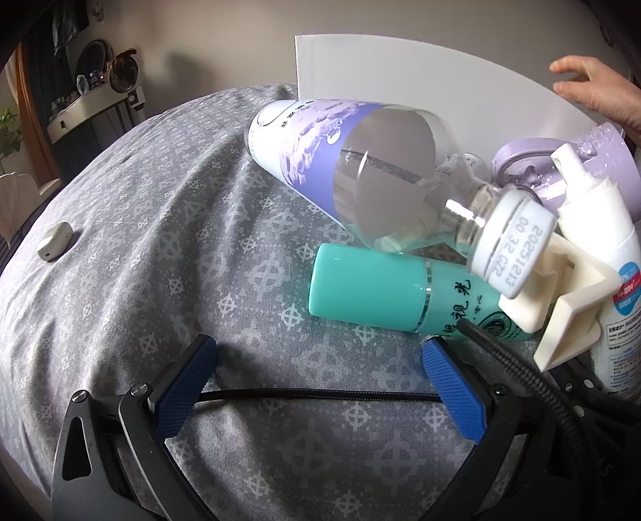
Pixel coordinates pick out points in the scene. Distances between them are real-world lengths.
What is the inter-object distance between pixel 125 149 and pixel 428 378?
0.549 m

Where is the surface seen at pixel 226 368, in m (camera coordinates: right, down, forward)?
(-0.041, 0.048, 0.103)

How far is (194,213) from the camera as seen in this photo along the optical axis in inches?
6.85

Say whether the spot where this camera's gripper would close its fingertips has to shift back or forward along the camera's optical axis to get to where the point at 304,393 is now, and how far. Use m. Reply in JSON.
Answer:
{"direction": "back", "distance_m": 0.036}

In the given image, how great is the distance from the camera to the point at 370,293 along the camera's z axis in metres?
0.101

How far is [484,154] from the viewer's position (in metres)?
0.164

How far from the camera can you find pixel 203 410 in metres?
0.090

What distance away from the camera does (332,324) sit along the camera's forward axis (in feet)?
0.380

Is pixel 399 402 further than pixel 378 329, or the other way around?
pixel 378 329

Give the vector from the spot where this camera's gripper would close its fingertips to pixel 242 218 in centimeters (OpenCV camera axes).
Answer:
(-5.1, -6.8, 3.5)

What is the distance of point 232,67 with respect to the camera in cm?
82.3

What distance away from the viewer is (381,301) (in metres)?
0.101

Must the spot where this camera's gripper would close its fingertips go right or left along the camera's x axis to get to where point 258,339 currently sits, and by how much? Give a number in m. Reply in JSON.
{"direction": "left", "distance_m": 0.027}

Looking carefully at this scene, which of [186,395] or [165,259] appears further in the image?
[165,259]

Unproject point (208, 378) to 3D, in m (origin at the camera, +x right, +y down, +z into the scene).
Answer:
(-0.048, 0.050, 0.094)

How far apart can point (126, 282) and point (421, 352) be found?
18.4 cm

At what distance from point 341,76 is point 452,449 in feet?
0.746

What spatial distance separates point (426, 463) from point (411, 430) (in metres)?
0.018

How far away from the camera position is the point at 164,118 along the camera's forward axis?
1.355 ft

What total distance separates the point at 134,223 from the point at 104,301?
0.082 metres

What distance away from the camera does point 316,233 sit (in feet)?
0.503

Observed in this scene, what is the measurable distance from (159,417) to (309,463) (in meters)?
0.060

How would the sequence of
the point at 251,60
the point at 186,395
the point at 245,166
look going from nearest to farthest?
1. the point at 186,395
2. the point at 245,166
3. the point at 251,60

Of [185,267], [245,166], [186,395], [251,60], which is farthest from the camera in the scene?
[251,60]

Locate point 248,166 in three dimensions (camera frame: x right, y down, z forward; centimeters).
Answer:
(-6.2, -9.2, 21.0)

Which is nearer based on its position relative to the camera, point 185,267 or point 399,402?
point 399,402

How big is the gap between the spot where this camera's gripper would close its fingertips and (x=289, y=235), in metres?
0.059
